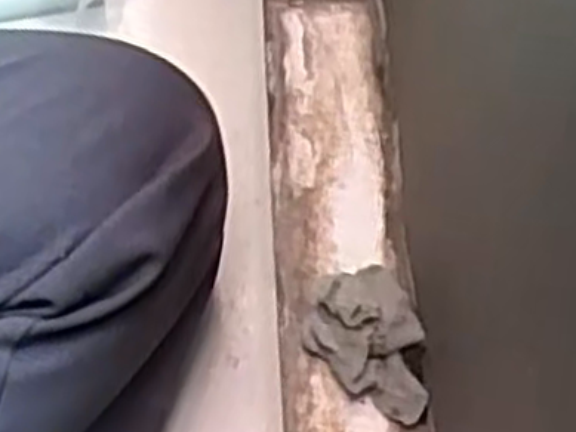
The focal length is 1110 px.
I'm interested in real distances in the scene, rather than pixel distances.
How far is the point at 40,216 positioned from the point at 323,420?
203 millimetres

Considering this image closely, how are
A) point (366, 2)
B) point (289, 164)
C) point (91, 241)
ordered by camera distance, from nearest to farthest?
point (91, 241)
point (289, 164)
point (366, 2)

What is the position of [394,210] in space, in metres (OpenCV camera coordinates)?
(0.061, -0.003, 0.634)

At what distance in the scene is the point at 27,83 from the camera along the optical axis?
1.493 ft

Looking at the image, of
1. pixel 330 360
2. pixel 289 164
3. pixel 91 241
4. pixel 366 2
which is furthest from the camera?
pixel 366 2

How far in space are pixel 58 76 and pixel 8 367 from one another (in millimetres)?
124

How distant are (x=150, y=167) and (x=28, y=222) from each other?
5.5 cm

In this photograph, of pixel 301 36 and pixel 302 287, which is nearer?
pixel 302 287

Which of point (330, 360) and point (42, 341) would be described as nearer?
point (42, 341)

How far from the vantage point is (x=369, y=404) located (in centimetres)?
56.1

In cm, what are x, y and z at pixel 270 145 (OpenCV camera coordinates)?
(-1.0, -4.0, 63.8)

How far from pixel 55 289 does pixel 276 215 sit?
21.3cm

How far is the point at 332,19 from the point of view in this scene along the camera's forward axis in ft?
2.277

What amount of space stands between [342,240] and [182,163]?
0.553 feet

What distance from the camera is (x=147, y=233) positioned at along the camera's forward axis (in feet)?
1.444

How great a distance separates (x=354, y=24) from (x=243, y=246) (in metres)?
0.184

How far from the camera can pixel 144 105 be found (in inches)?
18.46

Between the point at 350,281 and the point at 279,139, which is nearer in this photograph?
the point at 350,281

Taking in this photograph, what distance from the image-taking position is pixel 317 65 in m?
0.678

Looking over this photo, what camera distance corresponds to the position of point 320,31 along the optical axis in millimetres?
688

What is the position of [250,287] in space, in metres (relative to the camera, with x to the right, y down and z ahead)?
(-0.019, 0.037, 0.572)

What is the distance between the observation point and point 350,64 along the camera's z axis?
2.224ft

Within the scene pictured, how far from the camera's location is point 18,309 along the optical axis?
42.2 cm
